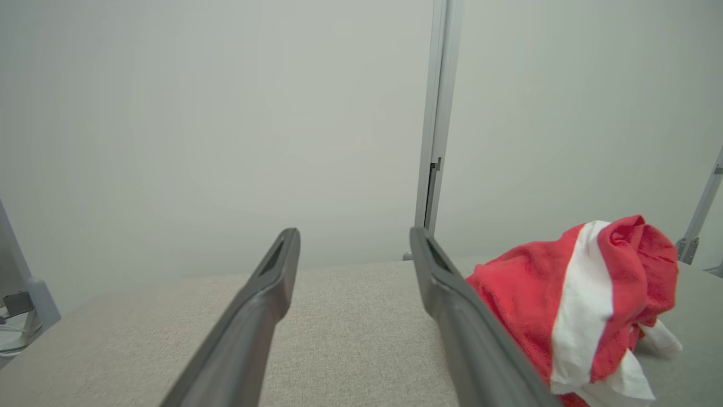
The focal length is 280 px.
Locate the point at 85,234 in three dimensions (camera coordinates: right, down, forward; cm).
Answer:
(-61.3, 8.2, 59.9)

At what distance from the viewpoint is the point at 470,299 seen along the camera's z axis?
0.071 m

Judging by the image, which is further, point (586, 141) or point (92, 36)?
point (586, 141)

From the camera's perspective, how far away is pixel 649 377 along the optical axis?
24.5cm

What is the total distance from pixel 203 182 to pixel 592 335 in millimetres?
678

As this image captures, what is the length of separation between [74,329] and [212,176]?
1.192 feet

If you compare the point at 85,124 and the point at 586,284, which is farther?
the point at 85,124

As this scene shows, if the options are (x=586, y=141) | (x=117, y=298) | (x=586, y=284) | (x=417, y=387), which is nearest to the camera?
(x=586, y=284)

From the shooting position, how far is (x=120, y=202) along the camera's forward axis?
594 mm

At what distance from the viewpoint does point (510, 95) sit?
0.688 metres

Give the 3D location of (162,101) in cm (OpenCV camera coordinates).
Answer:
(-39.6, -19.3, 55.0)

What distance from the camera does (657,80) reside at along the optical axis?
0.736m

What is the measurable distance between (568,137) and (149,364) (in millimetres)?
977

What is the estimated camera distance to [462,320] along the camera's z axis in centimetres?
6.7

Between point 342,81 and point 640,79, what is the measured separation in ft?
2.713

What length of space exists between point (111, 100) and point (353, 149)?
0.496 m

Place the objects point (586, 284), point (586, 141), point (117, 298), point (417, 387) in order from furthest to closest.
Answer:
point (586, 141), point (117, 298), point (417, 387), point (586, 284)

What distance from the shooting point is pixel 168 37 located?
51.8cm

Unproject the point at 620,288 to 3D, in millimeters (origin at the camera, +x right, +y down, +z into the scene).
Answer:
(181, 63, 185)

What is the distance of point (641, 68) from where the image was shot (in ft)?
2.352

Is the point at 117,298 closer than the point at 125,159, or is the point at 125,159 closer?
the point at 117,298

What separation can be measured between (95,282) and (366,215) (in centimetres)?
66.8

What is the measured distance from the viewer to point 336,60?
0.591m
